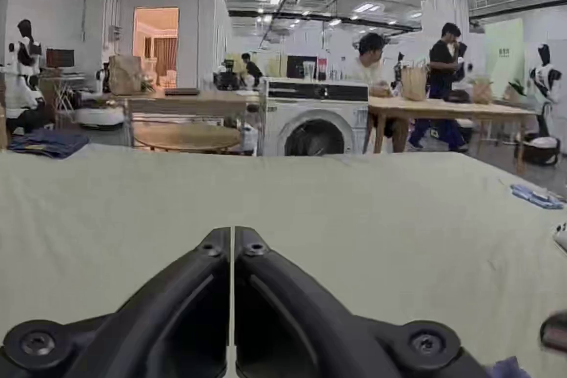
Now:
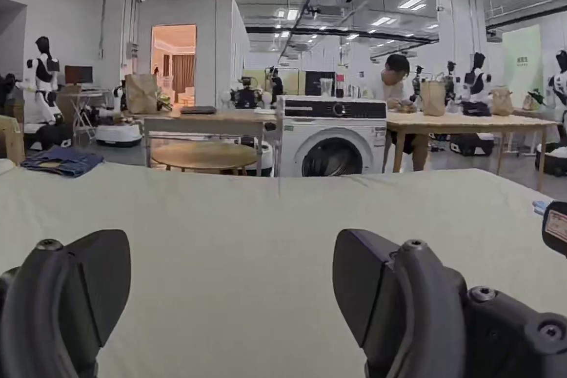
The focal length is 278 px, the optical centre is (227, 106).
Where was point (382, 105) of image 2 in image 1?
[364, 88]
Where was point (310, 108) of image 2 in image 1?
[293, 90]
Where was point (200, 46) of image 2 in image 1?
[182, 29]
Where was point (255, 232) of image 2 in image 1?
[242, 209]
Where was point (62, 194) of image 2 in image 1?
[50, 176]
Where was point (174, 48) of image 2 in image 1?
[157, 30]
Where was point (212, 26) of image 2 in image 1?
[195, 9]
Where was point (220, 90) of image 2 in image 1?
[202, 72]
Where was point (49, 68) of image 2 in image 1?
[31, 51]
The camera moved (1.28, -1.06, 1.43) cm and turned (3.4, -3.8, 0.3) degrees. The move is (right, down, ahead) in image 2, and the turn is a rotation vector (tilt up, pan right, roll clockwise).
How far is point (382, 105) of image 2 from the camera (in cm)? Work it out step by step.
In image 1: (364, 88)
Lens distortion: too large to triangulate
Estimated depth ≈ 135.3 cm
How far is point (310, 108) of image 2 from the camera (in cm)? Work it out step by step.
In image 1: (293, 90)
Lens distortion: small
With the camera's turn undone = (293, 90) rotated by (-3.4, 3.8, -0.3) degrees = (313, 106)
Disparity in x = 313 - 310 = 3 px, too small to triangulate
Estimated depth ≈ 139.1 cm
